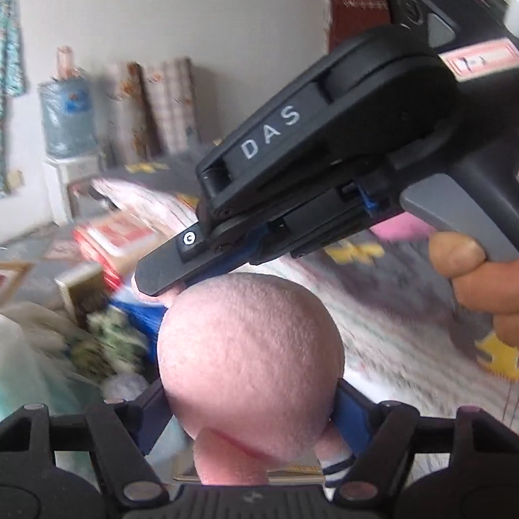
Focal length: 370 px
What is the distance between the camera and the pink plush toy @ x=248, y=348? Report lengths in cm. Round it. The pink plush toy @ x=248, y=348 is at a depth of 12 cm.
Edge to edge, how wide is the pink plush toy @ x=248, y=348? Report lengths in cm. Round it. The pink plush toy @ x=248, y=348 is roughly 6 cm across.
